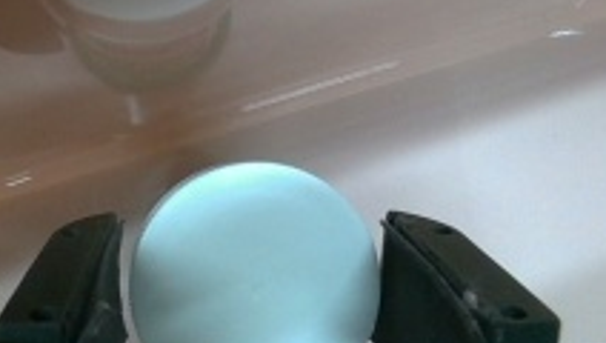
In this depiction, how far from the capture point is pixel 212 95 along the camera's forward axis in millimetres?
149

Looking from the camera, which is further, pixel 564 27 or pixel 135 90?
pixel 564 27

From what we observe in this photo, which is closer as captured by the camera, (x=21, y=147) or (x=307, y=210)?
(x=307, y=210)

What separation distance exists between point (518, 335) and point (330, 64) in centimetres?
9.8

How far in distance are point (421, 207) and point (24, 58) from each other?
103 millimetres

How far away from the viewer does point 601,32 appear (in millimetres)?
176

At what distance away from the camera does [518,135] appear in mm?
170

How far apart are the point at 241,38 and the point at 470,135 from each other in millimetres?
63

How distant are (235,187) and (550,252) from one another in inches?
4.62

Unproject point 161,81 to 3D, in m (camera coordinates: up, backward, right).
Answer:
(0.021, -0.146, -0.034)

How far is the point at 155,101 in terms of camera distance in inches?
5.74

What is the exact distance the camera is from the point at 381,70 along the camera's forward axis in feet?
0.53

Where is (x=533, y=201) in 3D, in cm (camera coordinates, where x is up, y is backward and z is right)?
(-0.8, -17.1, 5.7)

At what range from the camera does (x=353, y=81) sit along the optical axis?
15.9 cm

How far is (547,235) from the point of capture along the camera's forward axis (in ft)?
0.56

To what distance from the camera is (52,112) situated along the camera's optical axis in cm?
14.0

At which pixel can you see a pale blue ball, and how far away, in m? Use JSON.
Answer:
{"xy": [255, 290], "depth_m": 0.079}

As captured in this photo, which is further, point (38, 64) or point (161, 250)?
point (38, 64)
